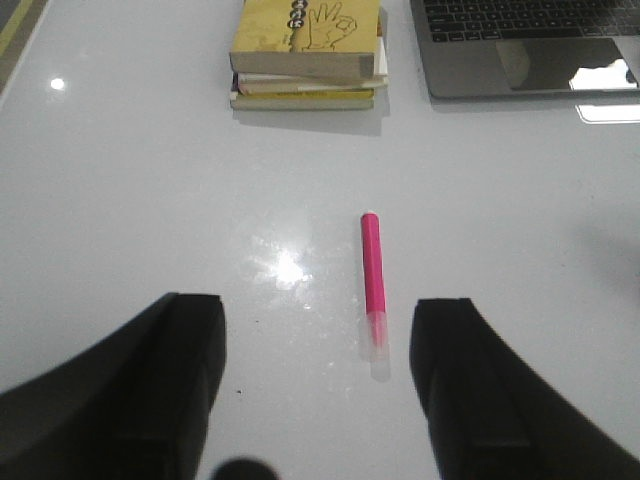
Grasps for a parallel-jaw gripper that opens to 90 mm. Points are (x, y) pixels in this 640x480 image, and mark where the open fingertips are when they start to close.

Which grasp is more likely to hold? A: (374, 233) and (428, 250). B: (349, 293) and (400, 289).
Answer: B

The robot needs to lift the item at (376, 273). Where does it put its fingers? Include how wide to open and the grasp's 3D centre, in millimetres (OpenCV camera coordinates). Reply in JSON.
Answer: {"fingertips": [[350, 266], [394, 266]], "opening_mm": 37, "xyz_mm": [43, 41, 413]}

